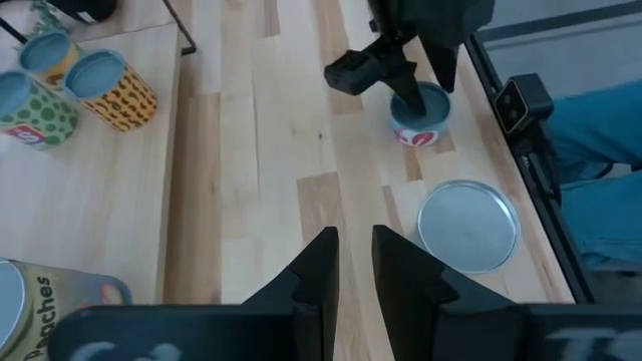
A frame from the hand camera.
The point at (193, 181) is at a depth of 14.8 inches.
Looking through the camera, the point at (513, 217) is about 8.8 inches away.
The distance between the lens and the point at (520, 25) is 53.8 inches.
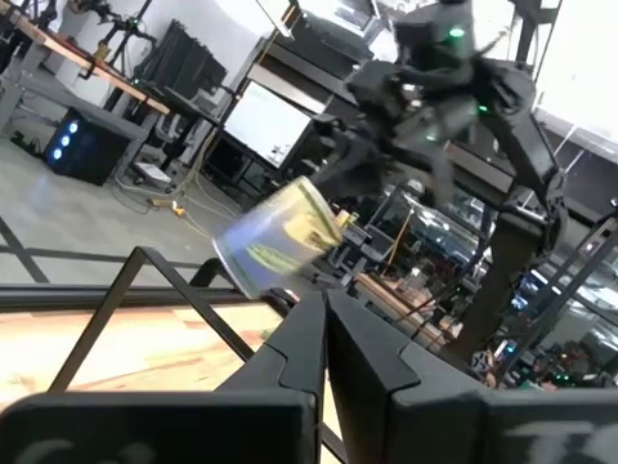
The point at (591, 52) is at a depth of 131.3 inches.
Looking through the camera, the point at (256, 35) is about 190.0 inches away.
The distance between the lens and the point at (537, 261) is 24.1 inches.
